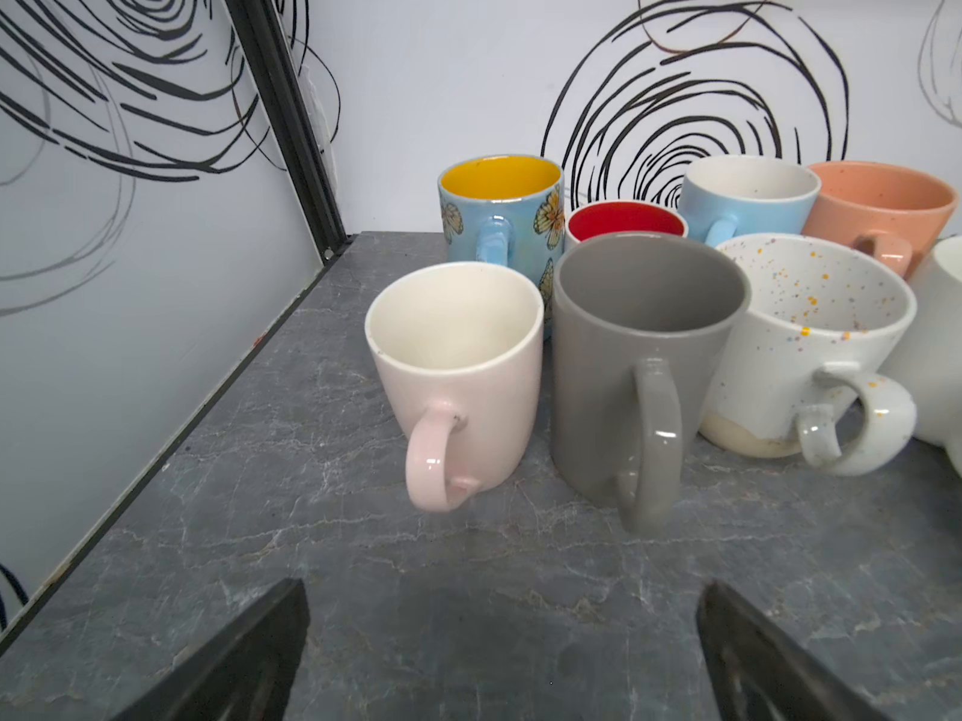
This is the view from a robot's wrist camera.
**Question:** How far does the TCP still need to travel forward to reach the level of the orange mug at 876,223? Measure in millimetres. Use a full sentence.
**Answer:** Ignoring sideways offset, the orange mug at 876,223 is ahead of the fingertips along the tool axis by 199 millimetres.

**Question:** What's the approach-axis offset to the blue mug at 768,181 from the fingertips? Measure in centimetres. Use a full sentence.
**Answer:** To be level with the blue mug at 768,181, the gripper must still advance 26 centimetres.

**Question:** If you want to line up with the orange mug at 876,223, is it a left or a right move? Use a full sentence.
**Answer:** Relative to my fingers, the orange mug at 876,223 is on my right.

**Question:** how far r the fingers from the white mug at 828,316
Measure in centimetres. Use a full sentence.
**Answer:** The Euclidean distance from the gripper fingertips to the white mug at 828,316 is 25 centimetres.

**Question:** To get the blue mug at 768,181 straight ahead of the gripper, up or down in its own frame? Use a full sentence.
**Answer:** In gripper coordinates, the vertical direction toward the blue mug at 768,181 is up.

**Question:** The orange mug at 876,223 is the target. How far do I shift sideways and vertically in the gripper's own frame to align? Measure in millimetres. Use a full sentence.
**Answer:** The in-plane displacement from the gripper axis to the orange mug at 876,223 amounts to 237 millimetres to the right and 50 millimetres up.

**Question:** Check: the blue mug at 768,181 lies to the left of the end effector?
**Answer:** No.

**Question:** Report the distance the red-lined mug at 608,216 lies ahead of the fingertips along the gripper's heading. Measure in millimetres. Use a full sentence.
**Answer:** The approach depth from the fingertips to the red-lined mug at 608,216 is about 269 millimetres.

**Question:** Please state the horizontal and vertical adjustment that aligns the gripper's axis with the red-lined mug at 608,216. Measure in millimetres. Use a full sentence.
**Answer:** The alignment correction needed for the red-lined mug at 608,216 in the end effector's frame is 87 millimetres to the right and 45 millimetres up.

